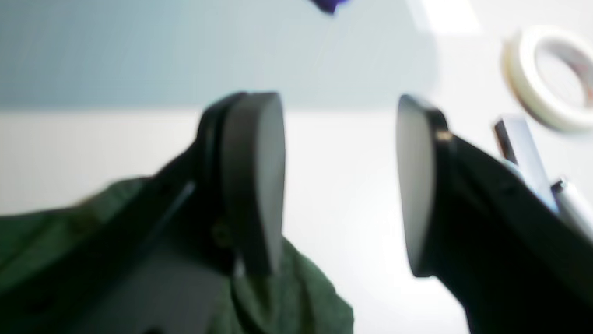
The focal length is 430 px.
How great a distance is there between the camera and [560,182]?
13.26 inches

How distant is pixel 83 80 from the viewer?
301 millimetres

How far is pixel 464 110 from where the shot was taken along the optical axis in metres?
0.37

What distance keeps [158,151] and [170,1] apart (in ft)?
0.43

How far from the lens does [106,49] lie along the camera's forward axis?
1.032 feet

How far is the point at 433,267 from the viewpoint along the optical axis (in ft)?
0.31

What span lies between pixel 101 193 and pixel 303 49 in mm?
191

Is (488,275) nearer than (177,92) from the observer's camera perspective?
Yes

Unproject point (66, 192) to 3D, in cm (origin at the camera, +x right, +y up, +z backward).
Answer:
(-13.6, -1.5, -26.9)

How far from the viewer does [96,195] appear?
10.66 inches

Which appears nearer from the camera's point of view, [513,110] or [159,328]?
[159,328]

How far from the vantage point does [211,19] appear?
347 millimetres

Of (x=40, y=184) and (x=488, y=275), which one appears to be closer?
(x=488, y=275)

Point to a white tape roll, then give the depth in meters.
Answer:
[559,77], 0.396 meters

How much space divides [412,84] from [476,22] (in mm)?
126

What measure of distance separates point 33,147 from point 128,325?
0.25m

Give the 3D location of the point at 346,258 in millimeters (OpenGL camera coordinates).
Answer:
(35, -62, -289)

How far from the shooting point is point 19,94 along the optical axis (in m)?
0.29
